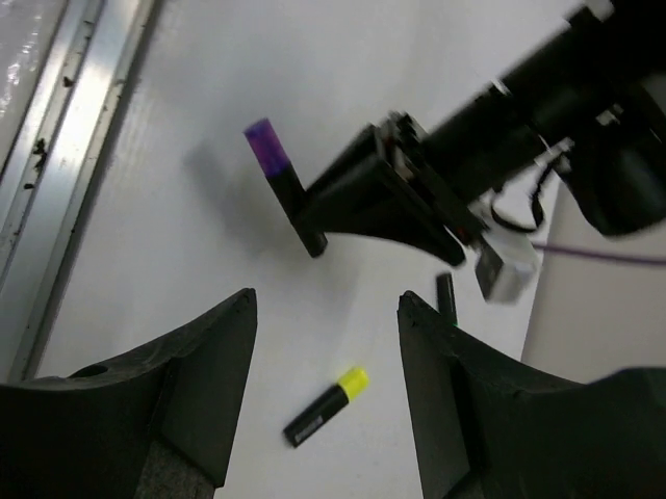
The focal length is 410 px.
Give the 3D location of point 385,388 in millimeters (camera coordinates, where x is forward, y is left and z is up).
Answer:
(489, -52, -170)

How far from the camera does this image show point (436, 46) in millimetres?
489

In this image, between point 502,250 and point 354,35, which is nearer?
point 502,250

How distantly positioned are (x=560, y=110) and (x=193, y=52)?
0.859 ft

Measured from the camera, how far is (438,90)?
49.9 centimetres

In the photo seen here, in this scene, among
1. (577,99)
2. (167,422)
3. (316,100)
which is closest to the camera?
(167,422)

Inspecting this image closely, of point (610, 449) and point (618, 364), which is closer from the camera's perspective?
point (610, 449)

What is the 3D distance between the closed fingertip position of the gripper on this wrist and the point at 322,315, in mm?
272

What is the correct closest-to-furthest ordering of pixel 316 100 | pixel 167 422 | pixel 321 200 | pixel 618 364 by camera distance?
pixel 167 422, pixel 321 200, pixel 316 100, pixel 618 364

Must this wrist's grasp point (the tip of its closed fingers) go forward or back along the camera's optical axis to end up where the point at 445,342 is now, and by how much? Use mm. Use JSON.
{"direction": "back", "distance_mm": 55}

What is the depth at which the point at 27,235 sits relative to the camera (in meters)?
0.259

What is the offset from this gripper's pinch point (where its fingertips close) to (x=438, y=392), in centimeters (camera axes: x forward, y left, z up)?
(-6.4, -2.6, -1.1)

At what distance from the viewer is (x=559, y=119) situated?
0.732ft

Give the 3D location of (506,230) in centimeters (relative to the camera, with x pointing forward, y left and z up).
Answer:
(29.9, -12.1, 1.2)

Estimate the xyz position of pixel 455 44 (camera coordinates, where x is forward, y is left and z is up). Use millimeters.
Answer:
(512, -143, 256)

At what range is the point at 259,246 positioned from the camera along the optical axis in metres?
0.363

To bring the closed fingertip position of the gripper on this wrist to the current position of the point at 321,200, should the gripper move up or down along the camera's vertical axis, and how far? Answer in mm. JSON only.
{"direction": "up", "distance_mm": 50}

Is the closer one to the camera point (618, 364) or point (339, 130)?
point (339, 130)

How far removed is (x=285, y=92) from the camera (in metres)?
0.366

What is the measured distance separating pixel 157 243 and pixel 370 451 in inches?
13.73

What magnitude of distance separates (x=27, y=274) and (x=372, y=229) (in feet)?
0.741

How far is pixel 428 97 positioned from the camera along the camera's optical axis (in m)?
0.488

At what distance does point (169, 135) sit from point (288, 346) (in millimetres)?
215

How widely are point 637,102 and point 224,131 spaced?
0.277 m

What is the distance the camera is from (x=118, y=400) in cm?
5.9

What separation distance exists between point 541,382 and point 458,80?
1.722ft

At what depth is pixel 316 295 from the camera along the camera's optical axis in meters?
0.409
